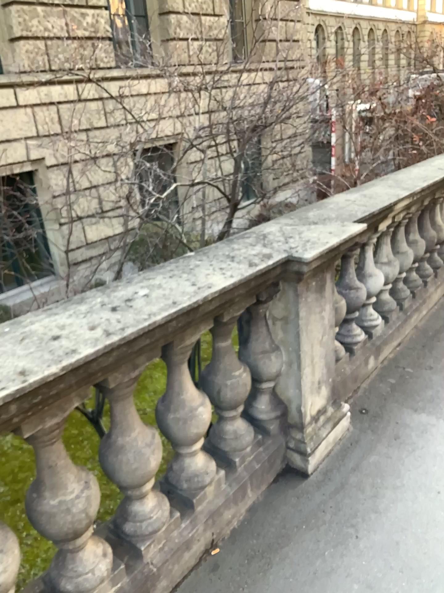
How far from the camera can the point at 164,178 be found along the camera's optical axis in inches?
87.2

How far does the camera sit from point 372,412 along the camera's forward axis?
2.62 m

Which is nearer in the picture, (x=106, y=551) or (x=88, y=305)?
(x=88, y=305)

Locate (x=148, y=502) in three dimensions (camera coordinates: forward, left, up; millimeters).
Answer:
(1633, 240, -698)

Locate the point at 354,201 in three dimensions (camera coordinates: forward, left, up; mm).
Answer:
(2553, -683, 454)

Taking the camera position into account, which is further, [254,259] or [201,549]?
[201,549]

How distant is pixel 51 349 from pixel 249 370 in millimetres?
1103

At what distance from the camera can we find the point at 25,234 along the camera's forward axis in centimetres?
238

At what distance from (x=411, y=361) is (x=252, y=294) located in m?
1.75

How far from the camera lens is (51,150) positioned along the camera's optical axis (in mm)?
2312

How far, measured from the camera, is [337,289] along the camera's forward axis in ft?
8.34

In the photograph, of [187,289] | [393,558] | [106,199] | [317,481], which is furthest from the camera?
[106,199]

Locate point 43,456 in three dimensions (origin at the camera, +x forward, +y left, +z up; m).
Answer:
(1.33, 0.48, -0.45)

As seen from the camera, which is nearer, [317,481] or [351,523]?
[351,523]

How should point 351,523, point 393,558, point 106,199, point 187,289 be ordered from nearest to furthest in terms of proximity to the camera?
1. point 187,289
2. point 393,558
3. point 351,523
4. point 106,199

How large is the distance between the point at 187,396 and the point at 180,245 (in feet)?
3.10

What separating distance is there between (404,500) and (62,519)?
1.39m

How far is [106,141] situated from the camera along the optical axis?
234 centimetres

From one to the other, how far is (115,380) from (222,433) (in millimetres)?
730

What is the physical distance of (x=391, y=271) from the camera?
3158 millimetres

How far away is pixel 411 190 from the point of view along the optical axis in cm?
267

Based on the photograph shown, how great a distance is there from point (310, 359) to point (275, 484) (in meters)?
0.56

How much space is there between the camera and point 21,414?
1092 mm
